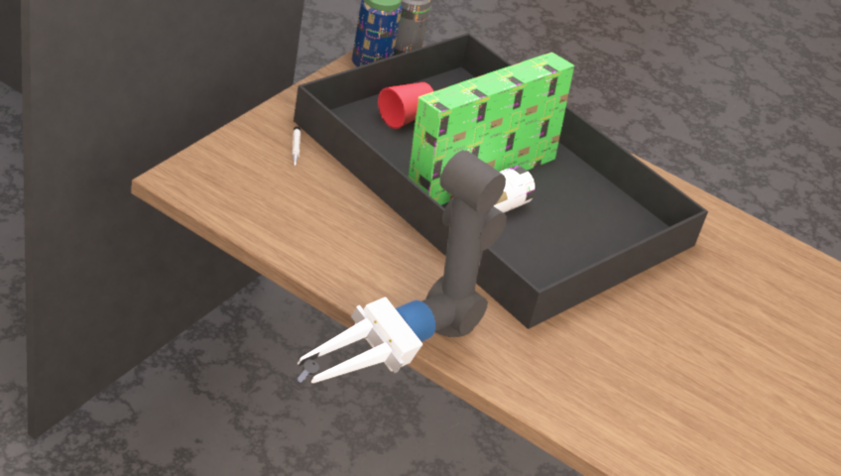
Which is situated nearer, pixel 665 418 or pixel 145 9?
pixel 665 418

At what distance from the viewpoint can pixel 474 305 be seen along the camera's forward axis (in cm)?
191.5

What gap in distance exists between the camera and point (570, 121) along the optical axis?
239.7 centimetres

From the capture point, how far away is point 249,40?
2.657 m

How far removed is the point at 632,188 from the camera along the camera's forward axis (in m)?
2.335

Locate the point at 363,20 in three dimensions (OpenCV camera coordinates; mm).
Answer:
(-103, -395, 2447)

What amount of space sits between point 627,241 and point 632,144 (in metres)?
1.708

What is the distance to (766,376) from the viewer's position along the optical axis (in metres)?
2.052

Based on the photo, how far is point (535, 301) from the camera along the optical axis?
2007mm

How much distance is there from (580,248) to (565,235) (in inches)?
1.43

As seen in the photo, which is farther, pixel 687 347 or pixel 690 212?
pixel 690 212

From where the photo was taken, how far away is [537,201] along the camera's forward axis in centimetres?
228.7

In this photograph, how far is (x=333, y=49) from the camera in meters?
4.025

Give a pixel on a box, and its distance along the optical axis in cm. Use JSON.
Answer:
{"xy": [492, 120], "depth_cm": 220.1}

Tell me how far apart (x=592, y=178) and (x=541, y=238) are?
215 mm

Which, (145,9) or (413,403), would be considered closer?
(145,9)

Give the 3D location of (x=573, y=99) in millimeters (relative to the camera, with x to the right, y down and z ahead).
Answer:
(458, -414, 4040)

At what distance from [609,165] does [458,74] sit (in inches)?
14.56
